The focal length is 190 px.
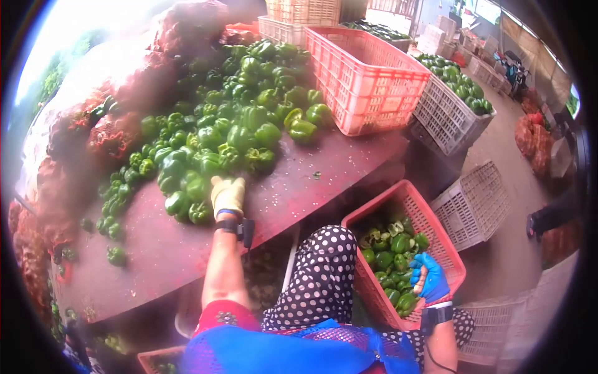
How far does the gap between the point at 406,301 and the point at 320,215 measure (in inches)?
20.26

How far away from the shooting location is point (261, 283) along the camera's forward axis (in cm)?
69.0

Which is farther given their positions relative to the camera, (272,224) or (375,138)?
(375,138)

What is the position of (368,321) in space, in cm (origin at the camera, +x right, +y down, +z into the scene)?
(31.1, 64.4, 61.8)

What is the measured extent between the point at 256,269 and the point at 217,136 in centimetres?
55.5

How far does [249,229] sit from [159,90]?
31.66 inches

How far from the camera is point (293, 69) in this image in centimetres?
71.4

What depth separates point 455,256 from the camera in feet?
1.625

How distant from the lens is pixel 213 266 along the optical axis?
0.315 m

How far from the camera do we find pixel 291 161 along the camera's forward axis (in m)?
0.648

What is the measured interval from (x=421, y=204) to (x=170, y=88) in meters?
1.242

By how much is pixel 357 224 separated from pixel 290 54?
777mm

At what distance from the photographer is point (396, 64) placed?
656mm

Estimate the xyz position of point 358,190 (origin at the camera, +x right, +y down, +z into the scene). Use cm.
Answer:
(30.1, 7.4, 90.6)

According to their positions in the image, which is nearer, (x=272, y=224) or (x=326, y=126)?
(x=272, y=224)

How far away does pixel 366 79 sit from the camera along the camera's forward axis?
48.1 centimetres

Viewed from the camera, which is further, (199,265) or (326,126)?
(326,126)

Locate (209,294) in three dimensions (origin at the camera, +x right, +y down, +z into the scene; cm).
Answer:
(-15.7, 21.3, 26.6)

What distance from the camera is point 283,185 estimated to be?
60.0cm

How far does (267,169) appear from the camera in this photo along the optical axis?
2.024 feet

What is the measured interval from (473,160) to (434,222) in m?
1.136
